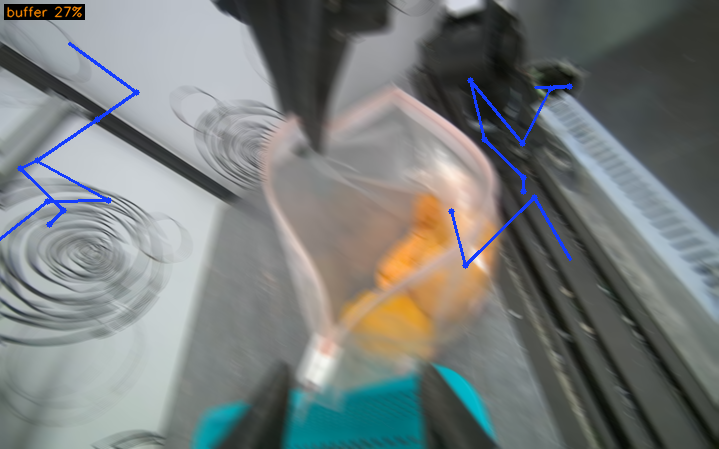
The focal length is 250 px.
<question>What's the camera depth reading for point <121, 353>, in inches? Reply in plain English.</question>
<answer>Point <121, 353> is at a depth of 20.9 inches.</answer>
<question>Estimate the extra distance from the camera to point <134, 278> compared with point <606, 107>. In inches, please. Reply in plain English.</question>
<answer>Point <134, 278> sits deeper in the scene than point <606, 107>, by 11.5 inches.</answer>
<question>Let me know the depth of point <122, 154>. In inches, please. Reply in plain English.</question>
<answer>Point <122, 154> appears at a camera distance of 26.5 inches.</answer>
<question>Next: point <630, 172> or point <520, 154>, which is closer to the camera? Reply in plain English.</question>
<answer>When point <630, 172> and point <520, 154> are compared by distance to the camera, the closer is point <630, 172>.</answer>
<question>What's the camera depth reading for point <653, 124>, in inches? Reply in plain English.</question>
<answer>By my estimate, point <653, 124> is 10.6 inches from the camera.</answer>
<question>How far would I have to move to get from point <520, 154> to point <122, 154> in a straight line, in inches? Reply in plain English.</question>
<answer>The direct distance between point <520, 154> and point <122, 154> works out to 35.9 inches.</answer>
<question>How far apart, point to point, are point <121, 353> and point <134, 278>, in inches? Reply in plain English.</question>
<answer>In the real scene, point <121, 353> and point <134, 278> are separated by 6.0 inches, point to point.</answer>
